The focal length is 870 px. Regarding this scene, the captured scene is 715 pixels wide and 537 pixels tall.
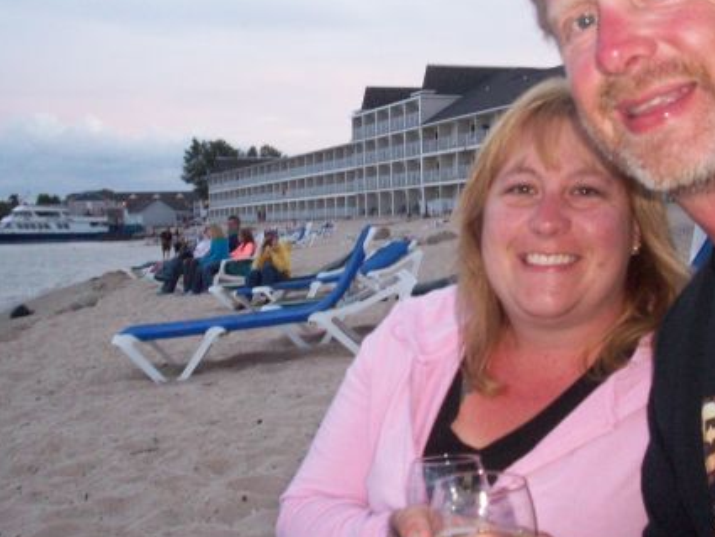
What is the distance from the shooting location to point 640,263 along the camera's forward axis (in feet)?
7.32

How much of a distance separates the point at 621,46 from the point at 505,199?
66 centimetres

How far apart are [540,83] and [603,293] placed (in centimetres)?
56

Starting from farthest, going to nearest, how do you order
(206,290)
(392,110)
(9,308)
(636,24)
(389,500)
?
(392,110) → (9,308) → (206,290) → (389,500) → (636,24)

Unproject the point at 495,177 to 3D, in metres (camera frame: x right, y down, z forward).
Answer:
(0.36, -0.24, 2.28)

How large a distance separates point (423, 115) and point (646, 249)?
2574 inches

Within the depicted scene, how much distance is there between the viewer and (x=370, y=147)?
76020 mm

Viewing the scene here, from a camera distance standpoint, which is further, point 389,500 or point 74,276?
point 74,276

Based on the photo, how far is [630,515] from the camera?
184 cm

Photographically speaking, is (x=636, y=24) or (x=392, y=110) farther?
(x=392, y=110)

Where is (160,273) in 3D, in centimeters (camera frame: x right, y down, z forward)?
(-521, 13, 2310)

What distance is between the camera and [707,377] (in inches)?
59.3

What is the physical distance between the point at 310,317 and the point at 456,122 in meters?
54.9

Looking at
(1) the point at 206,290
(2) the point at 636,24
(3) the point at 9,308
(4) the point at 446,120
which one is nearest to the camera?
(2) the point at 636,24

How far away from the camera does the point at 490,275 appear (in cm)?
225

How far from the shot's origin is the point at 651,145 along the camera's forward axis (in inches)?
62.5

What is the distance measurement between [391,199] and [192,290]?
53642 millimetres

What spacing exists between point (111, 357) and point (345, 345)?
3.67m

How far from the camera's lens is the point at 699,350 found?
1575 millimetres

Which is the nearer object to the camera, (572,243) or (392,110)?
(572,243)

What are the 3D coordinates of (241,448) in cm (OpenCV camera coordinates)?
(-74, 115, 560)

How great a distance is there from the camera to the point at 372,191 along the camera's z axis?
73.5 metres

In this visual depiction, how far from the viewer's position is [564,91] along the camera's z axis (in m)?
2.19
